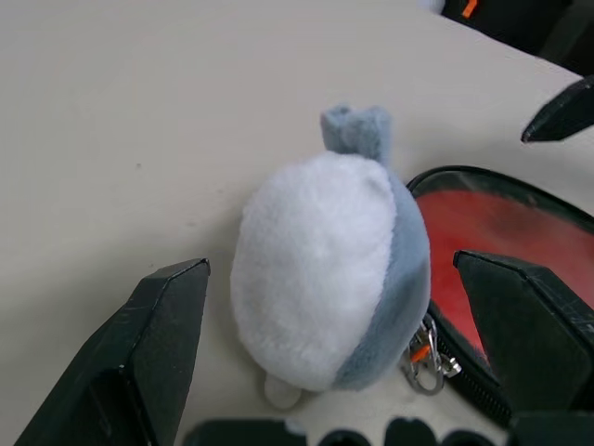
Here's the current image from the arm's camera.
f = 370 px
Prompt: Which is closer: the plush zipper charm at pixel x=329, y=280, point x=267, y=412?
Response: The plush zipper charm at pixel x=329, y=280

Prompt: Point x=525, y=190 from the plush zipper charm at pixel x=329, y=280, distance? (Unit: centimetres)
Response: 21.4 centimetres

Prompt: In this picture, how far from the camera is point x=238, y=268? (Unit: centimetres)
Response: 11.3 centimetres

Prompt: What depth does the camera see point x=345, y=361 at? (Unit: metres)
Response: 0.102 metres

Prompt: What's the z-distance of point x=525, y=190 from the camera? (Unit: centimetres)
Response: 24.9 centimetres

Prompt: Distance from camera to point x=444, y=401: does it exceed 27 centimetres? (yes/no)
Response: No

